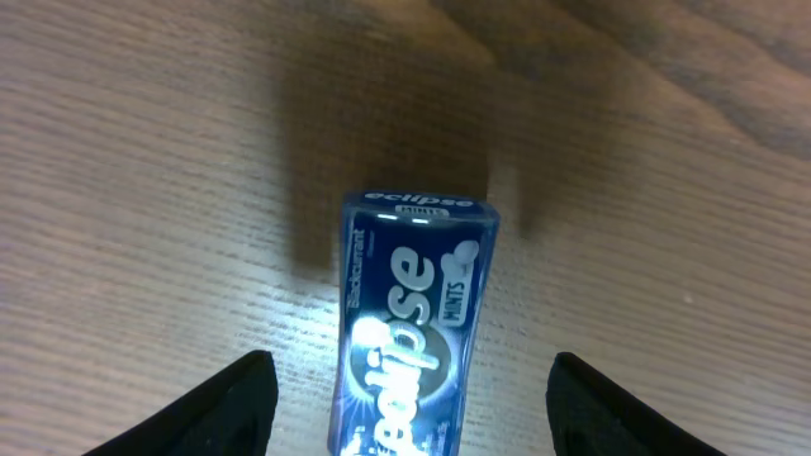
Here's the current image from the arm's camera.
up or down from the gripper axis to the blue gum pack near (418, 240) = up
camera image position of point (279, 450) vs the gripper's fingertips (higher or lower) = lower
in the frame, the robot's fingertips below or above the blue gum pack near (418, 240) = below
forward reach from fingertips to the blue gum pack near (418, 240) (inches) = 0.7
